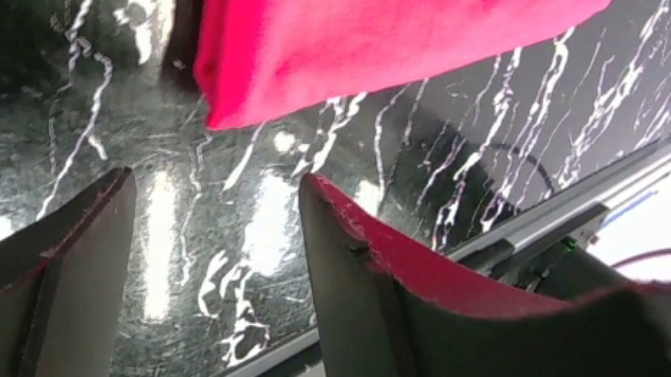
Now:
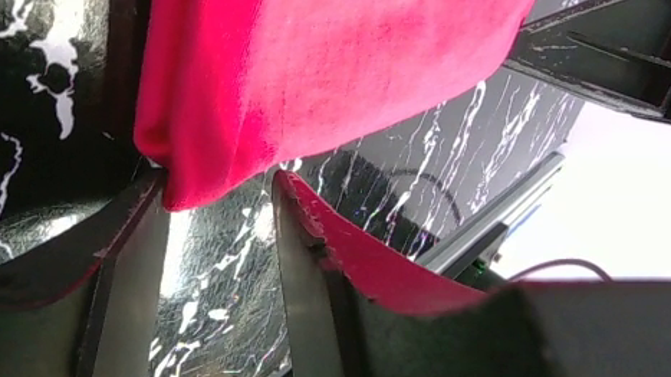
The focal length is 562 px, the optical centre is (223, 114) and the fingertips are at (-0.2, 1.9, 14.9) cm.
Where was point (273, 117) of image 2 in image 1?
[315, 56]
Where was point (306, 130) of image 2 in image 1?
[348, 70]
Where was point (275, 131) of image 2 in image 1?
[316, 69]
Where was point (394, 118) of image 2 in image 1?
[439, 67]
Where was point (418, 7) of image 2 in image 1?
out of view
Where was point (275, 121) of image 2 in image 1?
[317, 60]
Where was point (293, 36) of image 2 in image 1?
out of view
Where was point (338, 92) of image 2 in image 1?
[380, 38]
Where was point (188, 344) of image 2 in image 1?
[252, 263]
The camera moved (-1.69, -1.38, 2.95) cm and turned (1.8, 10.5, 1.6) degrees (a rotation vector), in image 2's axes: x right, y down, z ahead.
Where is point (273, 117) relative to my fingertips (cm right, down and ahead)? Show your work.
In image 1: (315, 56)
Lens distortion: small
With the camera's turn undone = (315, 56) rotated by (-1.8, -10.5, -1.6) degrees = (210, 73)
Parallax in x = 210 − 273 = -63 px
Pixels from centre = 210 − 223 = -13 px
Depth = (focal length × move right − pixels from centre × move ahead) ÷ parallax = (562 × (-1.69) − (-13) × 2.95) ÷ (-63) = (-949.78 − (-38.35)) ÷ (-63) = -911.43 ÷ (-63) = 14.5 cm
Right of the camera = (x − centre x) × depth ÷ focal length = (273 − 223) × 14.5 ÷ 562 = 1.3 cm
Down from the camera = (y − centre y) × depth ÷ focal length = (117 − 114) × 14.5 ÷ 562 = 0.1 cm
From the fingertips = (right, down, depth) − fingertips = (1.3, 0.1, 14.5) − (-0.2, 1.9, 14.9) = (1.5, -1.8, -0.4) cm
Between the fingers? maybe
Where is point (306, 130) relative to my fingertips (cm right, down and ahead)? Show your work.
In image 1: (348, 70)
Lens distortion: small
With the camera's turn undone = (348, 70) rotated by (-1.8, -10.5, -1.6) degrees = (242, 87)
Parallax in x = 242 − 306 = -64 px
Pixels from centre = 242 − 223 = 19 px
Depth = (focal length × move right − pixels from centre × move ahead) ÷ parallax = (562 × (-1.69) − 19 × 2.95) ÷ (-64) = (-949.78 − 56.05) ÷ (-64) = -1005.83 ÷ (-64) = 15.7 cm
Right of the camera = (x − centre x) × depth ÷ focal length = (306 − 223) × 15.7 ÷ 562 = 2.3 cm
Down from the camera = (y − centre y) × depth ÷ focal length = (130 − 114) × 15.7 ÷ 562 = 0.4 cm
From the fingertips = (right, down, depth) − fingertips = (2.3, 0.4, 15.7) − (-0.2, 1.9, 14.9) = (2.5, -1.5, 0.8) cm
Between the fingers? no
